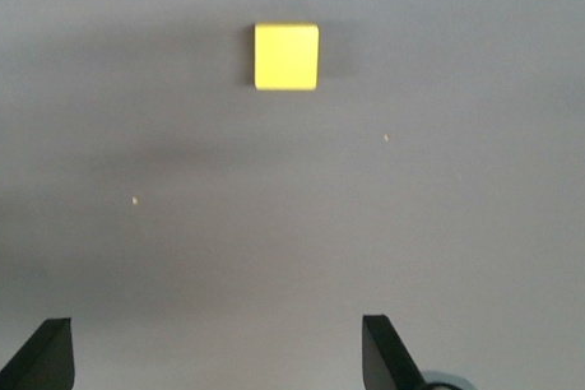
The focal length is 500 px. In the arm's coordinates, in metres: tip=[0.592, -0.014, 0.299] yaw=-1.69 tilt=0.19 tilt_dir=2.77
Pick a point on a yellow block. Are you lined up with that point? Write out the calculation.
Yellow block: pixel (286, 45)
Where the gripper would land: (250, 114)
Gap right in the image ≈ 0.030 m
Gap up in the image ≈ 0.068 m
Image right, in the arm's axes = (cos(yaw), sin(yaw)) = (cos(-1.69), sin(-1.69)) = (-0.119, -0.993)
Image up, in the arm's axes = (-sin(yaw), cos(yaw)) = (0.993, -0.119)
Move = gap right × image right + gap up × image up = 0.030 × (-0.119, -0.993) + 0.068 × (0.993, -0.119) = (0.064, -0.038) m
Target = tip + move = (0.592, -0.014) + (0.064, -0.038) = (0.656, -0.052) m
Length of the move = √(0.064² + (-0.038)²) = 0.074 m
Lined up (within 0.02 m)? 0.074 ≥ 0.02, so no
